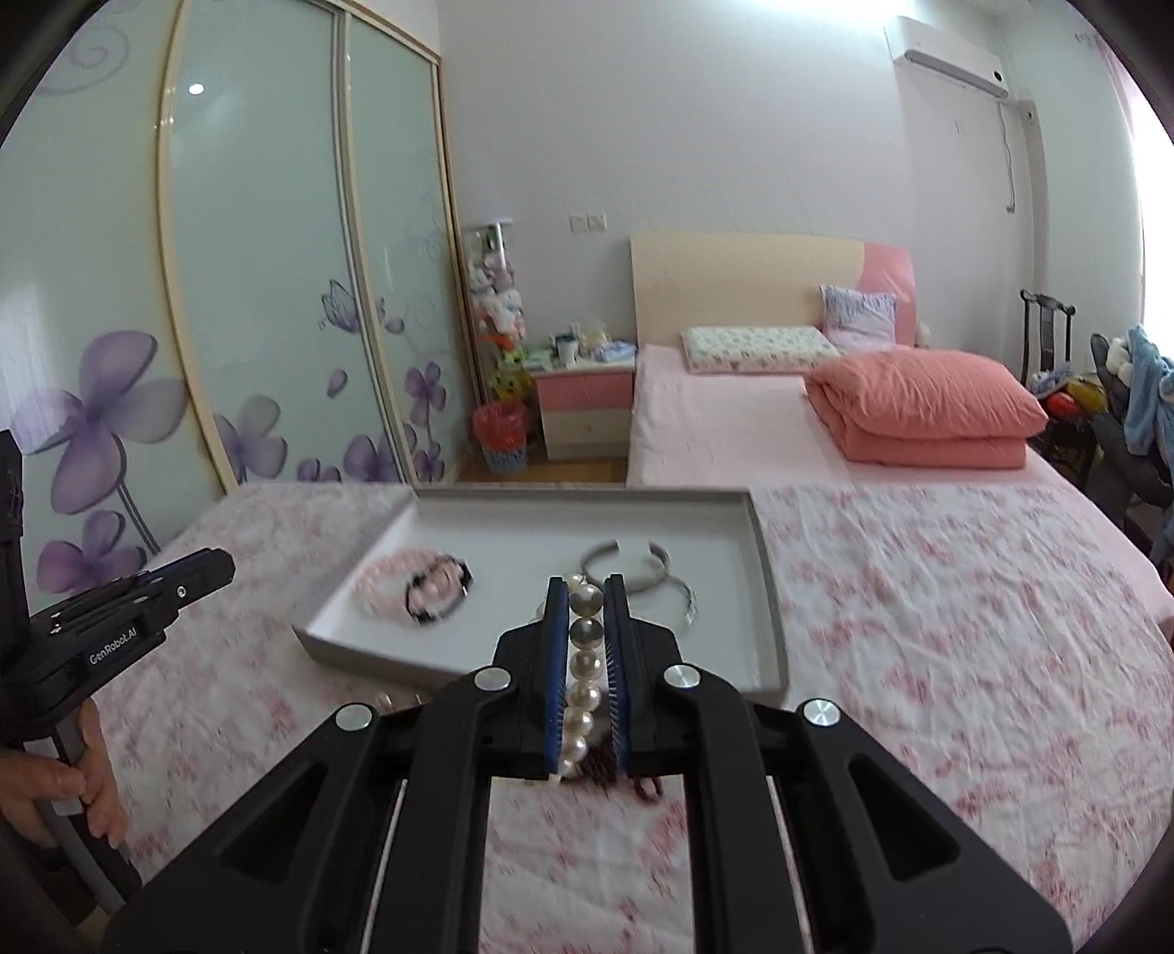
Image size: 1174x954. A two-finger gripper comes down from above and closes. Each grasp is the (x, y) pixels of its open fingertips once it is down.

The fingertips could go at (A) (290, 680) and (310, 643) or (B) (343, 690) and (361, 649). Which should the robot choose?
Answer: B

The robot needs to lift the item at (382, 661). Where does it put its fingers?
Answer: [[360, 704], [393, 649]]

